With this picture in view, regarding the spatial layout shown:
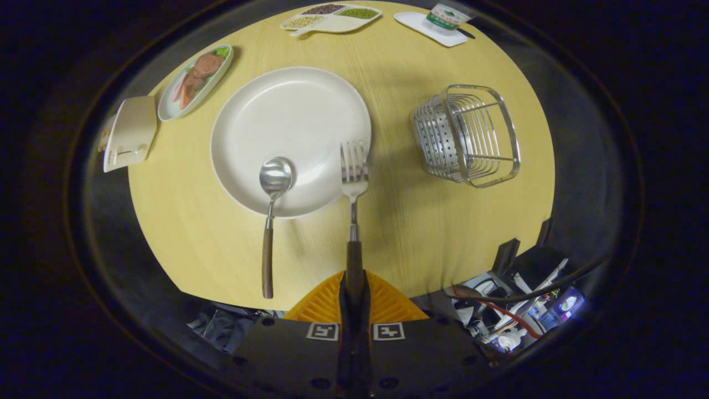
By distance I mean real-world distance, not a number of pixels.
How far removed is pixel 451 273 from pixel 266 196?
1.078 feet

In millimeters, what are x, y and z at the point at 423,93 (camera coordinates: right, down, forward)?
(91, -181, 195)

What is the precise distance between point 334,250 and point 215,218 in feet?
0.71

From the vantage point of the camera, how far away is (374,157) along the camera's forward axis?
220mm

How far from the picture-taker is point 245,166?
0.21 metres

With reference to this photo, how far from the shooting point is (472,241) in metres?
0.26

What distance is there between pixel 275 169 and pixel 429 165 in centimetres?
18.8

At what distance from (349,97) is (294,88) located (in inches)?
3.13

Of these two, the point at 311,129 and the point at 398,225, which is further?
the point at 398,225

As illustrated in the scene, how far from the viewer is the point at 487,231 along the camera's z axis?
0.25m

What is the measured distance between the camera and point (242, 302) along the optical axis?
299mm

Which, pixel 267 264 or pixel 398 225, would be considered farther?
pixel 398 225

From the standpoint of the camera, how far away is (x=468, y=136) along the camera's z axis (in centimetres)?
20.6

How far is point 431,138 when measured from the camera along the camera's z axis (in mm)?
165

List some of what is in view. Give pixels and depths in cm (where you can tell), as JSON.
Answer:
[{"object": "wire cutlery holder", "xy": [465, 134]}, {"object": "cream napkin holder", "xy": [130, 132]}, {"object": "spoon", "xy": [270, 221], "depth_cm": 19.5}, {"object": "fork", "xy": [354, 189]}, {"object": "green-labelled bottle", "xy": [445, 16]}, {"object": "round table", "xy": [432, 233], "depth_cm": 24.9}]

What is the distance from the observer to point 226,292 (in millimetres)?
290

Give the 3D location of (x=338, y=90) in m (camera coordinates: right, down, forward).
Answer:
(-0.024, -0.162, 0.176)
